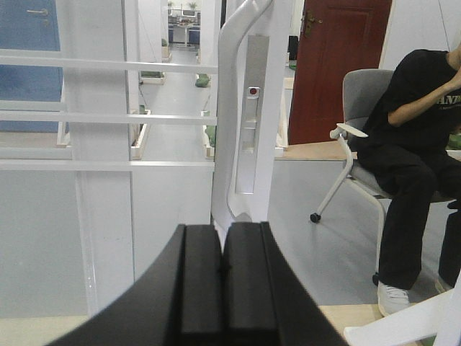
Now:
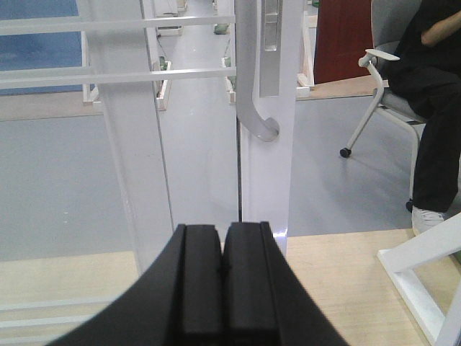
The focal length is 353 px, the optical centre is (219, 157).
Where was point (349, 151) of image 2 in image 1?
[319, 216]
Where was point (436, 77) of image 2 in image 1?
[401, 157]
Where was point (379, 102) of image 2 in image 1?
[349, 173]
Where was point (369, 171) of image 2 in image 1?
[338, 239]
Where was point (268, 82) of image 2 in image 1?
[244, 180]
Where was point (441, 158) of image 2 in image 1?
[405, 236]
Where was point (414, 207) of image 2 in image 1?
[380, 282]
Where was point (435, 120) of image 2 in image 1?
[400, 199]
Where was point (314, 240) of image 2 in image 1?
hidden
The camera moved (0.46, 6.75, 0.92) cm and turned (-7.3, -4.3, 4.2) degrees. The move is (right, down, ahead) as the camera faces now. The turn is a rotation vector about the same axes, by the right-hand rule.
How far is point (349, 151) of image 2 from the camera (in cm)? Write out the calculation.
Match in image 1: (319, 216)
Lens distortion: small
Without the rotation = (319, 216) rotated by (7.3, 4.3, -4.2) degrees = (349, 163)
Disparity in y = 163 - 151 = 12 px
Pixels from centre = 163 - 157 = 6 px
Depth = (focal length * move down - pixels from centre * move ahead) / disparity = (353 * 6.75 - 6 * 0.92) / 12 = (2382.75 - 5.52) / 12 = 2377.23 / 12 = 198.1 cm
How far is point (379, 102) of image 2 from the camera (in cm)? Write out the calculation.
Match in image 1: (349, 173)
Lens distortion: small
Without the rotation = (349, 173) rotated by (7.3, 4.3, -4.2) degrees = (380, 117)
Disparity in y = 117 - 102 = 15 px
Pixels from centre = 117 - 157 = -40 px
Depth = (focal length * move down - pixels from centre * move ahead) / disparity = (353 * 6.75 - (-40) * 0.92) / 15 = (2382.75 - (-36.8)) / 15 = 2419.55 / 15 = 161.3 cm
